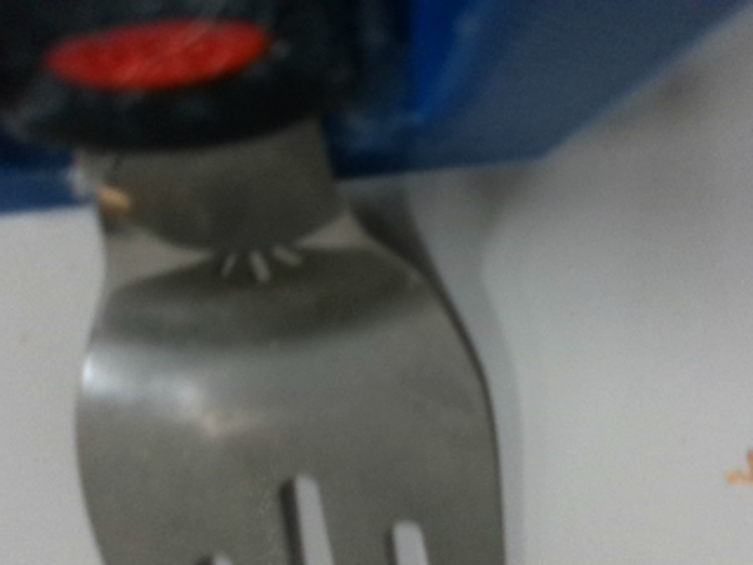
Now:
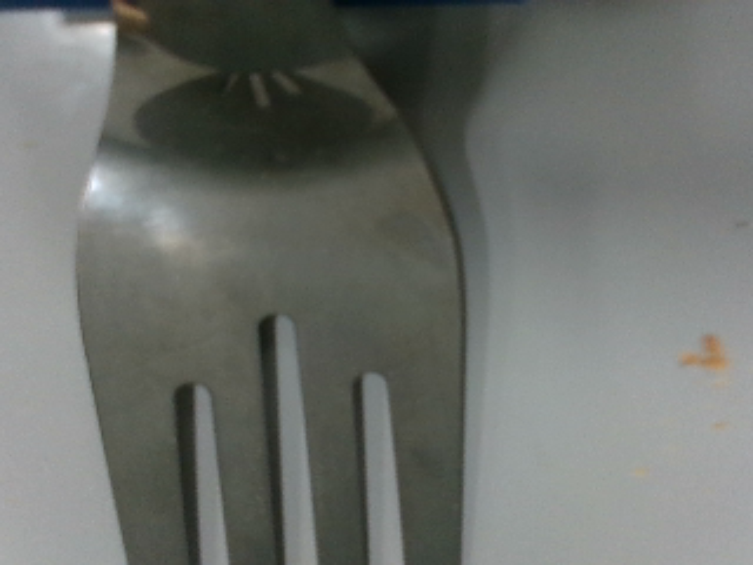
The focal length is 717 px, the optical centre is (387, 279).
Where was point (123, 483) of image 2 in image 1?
out of view
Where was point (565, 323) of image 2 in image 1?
[606, 457]
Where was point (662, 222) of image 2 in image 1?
[697, 346]
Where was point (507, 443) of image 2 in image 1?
out of view
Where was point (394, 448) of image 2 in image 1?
out of view
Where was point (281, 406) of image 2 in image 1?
out of view
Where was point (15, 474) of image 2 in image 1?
out of view
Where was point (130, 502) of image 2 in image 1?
out of view
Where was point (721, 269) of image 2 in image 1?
out of view
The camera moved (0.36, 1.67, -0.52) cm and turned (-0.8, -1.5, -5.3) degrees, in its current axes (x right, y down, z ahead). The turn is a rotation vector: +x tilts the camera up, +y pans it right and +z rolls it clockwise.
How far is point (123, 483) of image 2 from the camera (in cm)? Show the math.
In image 1: out of view, so can't triangulate
Estimated depth: about 8.6 cm
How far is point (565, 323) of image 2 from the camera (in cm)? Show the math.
In image 1: (606, 457)
Lens distortion: small
Corrected for the turn = (606, 457) rotated by (0.8, 1.5, 5.3) degrees = (609, 468)
Shift in y = 468 - 323 = 145 px
Pixels from centre = 468 - 279 = 189 px
Depth = (focal length * move down - pixels from centre * move ahead) / shift = (717 * 1.67 - 189 * (-0.52)) / 145 = (1197.39 - (-98.28)) / 145 = 1295.67 / 145 = 8.9 cm
